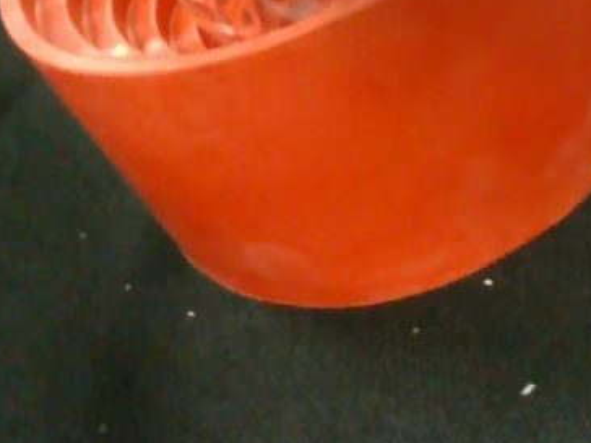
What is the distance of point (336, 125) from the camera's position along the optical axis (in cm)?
12.4

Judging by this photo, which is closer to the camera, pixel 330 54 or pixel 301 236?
pixel 330 54

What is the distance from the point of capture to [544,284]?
0.138 m

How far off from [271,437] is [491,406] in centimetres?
3.2

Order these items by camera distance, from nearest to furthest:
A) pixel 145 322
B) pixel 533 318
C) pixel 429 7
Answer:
pixel 429 7 → pixel 533 318 → pixel 145 322

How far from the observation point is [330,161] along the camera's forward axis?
0.128 m

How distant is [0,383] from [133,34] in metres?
0.062

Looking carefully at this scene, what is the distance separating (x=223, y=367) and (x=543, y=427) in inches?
2.02

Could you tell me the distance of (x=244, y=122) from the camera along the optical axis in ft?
0.409

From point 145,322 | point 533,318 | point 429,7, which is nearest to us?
point 429,7

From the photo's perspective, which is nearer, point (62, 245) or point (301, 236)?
point (301, 236)

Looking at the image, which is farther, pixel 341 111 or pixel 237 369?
pixel 237 369

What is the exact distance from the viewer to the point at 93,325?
17.2cm

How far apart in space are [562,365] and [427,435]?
2.0 centimetres

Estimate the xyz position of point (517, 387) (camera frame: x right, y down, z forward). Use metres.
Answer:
(0.029, 0.022, 0.130)

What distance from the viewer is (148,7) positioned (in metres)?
0.165

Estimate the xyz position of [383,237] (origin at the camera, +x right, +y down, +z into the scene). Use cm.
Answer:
(1.2, 0.2, 13.9)

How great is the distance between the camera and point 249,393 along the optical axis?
0.148m

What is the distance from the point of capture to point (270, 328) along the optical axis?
0.507 feet

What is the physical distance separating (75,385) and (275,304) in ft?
0.115

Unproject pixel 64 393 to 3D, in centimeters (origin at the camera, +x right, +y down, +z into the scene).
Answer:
(-3.7, 2.7, 16.4)

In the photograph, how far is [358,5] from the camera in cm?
11.3

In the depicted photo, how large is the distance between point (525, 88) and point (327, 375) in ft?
0.164
